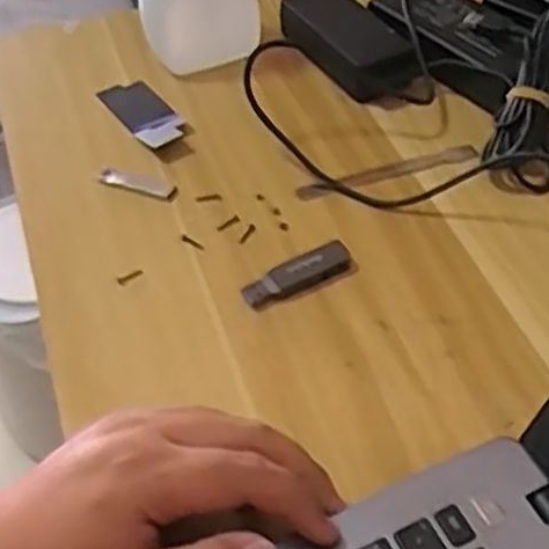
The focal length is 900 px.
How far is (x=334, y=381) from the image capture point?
0.44 m

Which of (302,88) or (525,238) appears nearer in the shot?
(525,238)

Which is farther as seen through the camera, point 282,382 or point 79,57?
point 79,57

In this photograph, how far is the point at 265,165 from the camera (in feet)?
1.75

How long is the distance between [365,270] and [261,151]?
0.11 m

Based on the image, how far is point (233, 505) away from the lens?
343 millimetres

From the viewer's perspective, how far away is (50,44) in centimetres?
64.6

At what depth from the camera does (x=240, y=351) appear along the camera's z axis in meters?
0.45

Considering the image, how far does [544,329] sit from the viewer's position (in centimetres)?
45.2

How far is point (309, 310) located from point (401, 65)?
20.0 cm

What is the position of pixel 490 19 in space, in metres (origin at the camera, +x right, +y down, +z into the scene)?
(0.140, -0.166, 0.574)

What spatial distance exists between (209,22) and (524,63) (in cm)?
20.2

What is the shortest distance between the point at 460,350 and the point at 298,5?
11.43 inches

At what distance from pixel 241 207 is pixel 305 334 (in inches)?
3.69

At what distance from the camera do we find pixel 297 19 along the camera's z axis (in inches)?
23.95

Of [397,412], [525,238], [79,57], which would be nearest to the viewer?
[397,412]

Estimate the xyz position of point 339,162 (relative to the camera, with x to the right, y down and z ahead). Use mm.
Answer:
(40, -68, 541)

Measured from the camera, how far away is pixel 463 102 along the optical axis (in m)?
0.57

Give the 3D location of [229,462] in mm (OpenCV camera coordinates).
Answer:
(-17, 71, 343)

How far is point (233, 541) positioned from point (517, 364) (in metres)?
0.17

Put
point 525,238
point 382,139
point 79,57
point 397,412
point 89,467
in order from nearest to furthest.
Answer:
point 89,467
point 397,412
point 525,238
point 382,139
point 79,57

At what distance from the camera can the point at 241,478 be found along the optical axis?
342 millimetres

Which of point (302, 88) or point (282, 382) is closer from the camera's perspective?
point (282, 382)
